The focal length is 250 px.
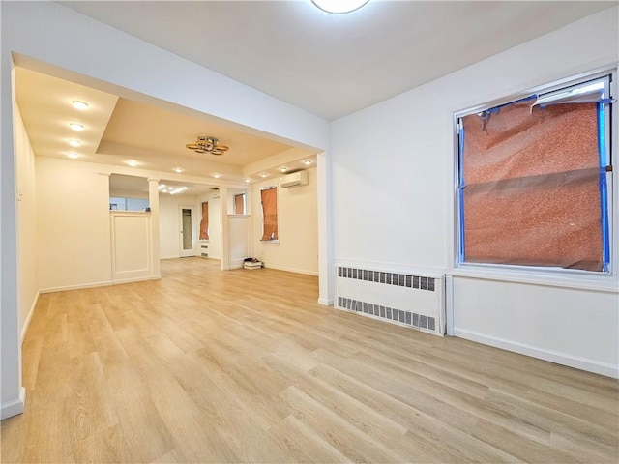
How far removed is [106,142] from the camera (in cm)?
464

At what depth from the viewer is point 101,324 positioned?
3008 millimetres

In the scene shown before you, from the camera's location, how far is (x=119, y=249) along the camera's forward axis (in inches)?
211

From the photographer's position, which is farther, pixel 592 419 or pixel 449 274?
pixel 449 274

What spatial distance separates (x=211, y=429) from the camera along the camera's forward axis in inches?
55.1

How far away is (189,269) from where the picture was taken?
23.7ft

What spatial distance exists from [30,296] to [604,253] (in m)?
6.25

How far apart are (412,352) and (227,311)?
2.35 m

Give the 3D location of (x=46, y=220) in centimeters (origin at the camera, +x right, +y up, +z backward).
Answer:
(-476, 20, -454)

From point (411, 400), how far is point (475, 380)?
582mm

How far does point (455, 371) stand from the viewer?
6.33ft

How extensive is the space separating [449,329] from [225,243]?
19.7 ft

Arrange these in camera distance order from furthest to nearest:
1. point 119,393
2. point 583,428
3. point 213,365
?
point 213,365 → point 119,393 → point 583,428

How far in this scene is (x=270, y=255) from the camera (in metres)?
7.27

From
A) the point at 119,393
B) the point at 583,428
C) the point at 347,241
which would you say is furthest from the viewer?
the point at 347,241

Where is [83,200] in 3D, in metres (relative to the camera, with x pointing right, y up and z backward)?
(-4.43, 0.62, -4.91)

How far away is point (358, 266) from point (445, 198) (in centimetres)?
130

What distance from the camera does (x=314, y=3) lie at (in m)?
1.65

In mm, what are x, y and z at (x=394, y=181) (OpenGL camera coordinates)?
(1011, 607, -2988)

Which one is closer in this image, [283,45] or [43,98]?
[283,45]

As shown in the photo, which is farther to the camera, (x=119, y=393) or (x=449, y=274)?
(x=449, y=274)

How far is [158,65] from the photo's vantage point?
211cm

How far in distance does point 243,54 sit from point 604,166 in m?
3.02
